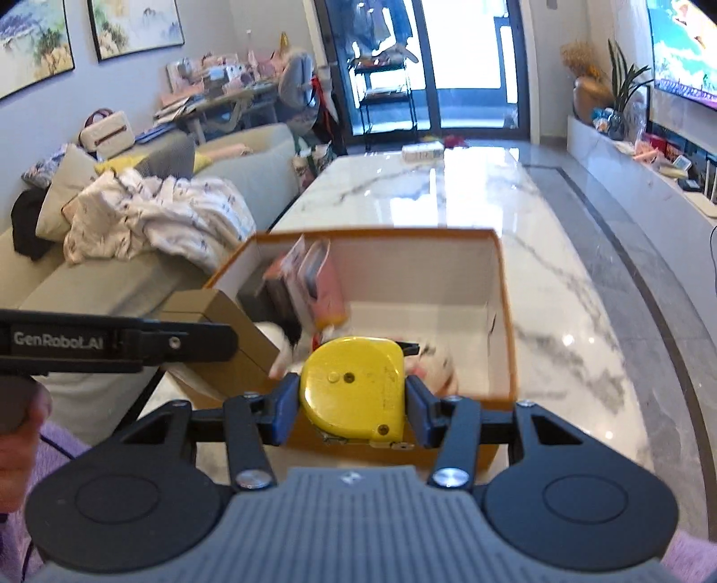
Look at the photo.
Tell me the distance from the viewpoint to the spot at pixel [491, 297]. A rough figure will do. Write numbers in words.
Thirteen inches.
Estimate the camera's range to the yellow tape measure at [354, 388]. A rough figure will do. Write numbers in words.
Five inches.
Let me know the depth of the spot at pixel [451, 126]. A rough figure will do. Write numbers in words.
Ninety-eight inches.
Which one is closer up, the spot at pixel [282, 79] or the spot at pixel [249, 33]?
The spot at pixel [282, 79].
